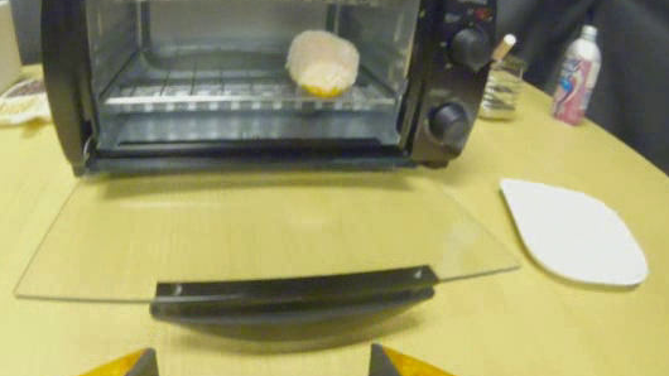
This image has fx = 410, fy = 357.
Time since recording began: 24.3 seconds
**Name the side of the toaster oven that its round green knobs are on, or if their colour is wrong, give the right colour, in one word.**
Black

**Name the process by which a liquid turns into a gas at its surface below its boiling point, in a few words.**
Evaporation

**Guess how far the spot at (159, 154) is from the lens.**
28.8cm

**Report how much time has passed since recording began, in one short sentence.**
24.3 seconds have passed since recording began.

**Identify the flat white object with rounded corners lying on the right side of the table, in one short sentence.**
It is a white plate.

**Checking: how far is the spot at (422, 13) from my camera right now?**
28.9cm

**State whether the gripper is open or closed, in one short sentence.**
The gripper is open.

